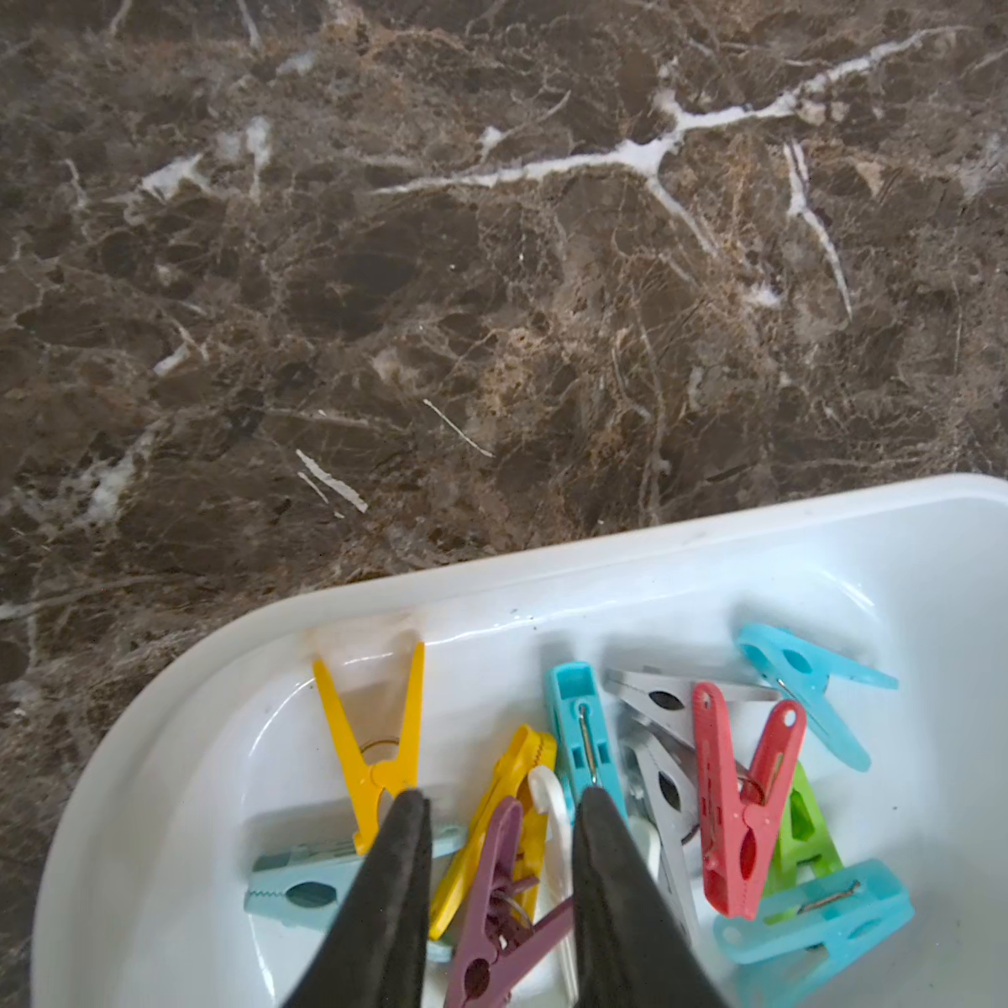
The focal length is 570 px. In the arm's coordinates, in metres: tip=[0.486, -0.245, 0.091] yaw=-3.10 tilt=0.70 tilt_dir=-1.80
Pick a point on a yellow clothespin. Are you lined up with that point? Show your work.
Yellow clothespin: at (370, 782)
Where the gripper would land if lowered straight down: (446, 743)
Gap right in the picture ≈ -0.021 m
Gap up in the picture ≈ -0.005 m
Picture right, in the arm's axes = (cos(yaw), sin(yaw)) = (cos(-3.10), sin(-3.10)) = (-0.999, -0.042)
Picture up, in the arm's axes = (-sin(yaw), cos(yaw)) = (0.042, -0.999)
Move = gap right · picture right + gap up · picture up = -0.021 · (-0.999, -0.042) + (-0.005) · (0.042, -0.999) = (0.021, 0.006) m
Goal = tip + move = (0.486, -0.245) + (0.021, 0.006) = (0.507, -0.239) m
Distance to move = √(0.021² + 0.006²) = 0.022 m
Lined up (within 0.02 m)? 0.022 ≥ 0.02, so no
